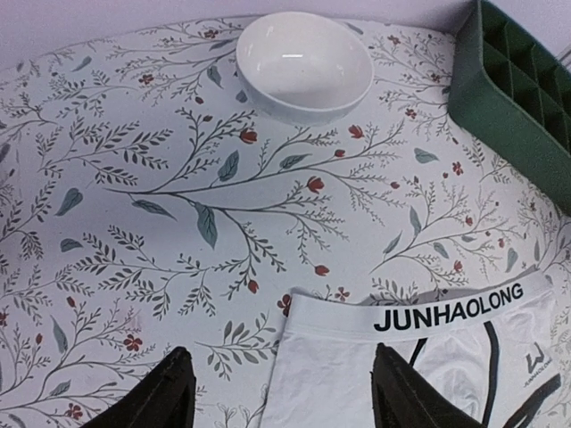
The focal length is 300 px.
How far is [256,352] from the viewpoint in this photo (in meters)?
0.216

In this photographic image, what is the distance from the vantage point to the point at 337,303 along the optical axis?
9.35 inches

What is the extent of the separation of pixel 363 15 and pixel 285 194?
0.293 meters

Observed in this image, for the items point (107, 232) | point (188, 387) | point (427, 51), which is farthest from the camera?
point (427, 51)

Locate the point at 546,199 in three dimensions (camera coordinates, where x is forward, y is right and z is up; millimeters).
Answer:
(319, 373, 15)

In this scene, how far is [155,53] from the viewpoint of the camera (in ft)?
0.927

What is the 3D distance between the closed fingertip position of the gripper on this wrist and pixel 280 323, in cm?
13.8

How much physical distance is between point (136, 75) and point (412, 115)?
303mm

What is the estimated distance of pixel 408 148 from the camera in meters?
0.294

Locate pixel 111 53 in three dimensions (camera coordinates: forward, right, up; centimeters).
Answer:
(27.5, -19.4, 17.6)

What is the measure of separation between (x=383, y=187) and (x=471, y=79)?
0.162 metres

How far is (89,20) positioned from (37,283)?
28.7cm

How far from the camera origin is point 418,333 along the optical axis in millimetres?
239

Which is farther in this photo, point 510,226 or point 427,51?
point 427,51

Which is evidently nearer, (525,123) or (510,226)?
(525,123)

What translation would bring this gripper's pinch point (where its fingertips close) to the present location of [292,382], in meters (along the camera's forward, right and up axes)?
(0.119, 0.007, -0.084)

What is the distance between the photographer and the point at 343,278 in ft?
0.802

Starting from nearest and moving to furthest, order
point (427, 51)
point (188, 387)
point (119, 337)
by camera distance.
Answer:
point (188, 387) → point (119, 337) → point (427, 51)

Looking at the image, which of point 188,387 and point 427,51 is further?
point 427,51

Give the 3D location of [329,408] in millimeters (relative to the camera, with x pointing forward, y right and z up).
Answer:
(210, 38, -162)

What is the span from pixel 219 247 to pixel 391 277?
5.84 inches

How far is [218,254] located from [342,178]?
0.128 metres

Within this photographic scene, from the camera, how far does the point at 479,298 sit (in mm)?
259

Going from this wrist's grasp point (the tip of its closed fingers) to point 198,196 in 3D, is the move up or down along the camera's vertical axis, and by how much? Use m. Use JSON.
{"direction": "up", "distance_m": 0.063}

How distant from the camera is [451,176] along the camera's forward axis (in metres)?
0.294

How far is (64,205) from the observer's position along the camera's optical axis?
0.730 feet

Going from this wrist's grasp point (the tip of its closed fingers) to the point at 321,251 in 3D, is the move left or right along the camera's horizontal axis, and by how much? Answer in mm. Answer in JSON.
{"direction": "right", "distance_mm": 32}
